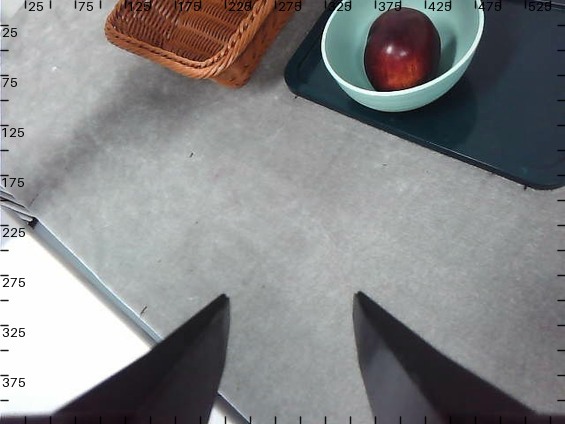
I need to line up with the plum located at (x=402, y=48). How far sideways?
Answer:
Something like 8.3 cm right.
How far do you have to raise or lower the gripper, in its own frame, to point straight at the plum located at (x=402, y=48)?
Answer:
Target offset 7.7 cm up.
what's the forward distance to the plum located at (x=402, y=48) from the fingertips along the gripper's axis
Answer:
21.6 cm or so.
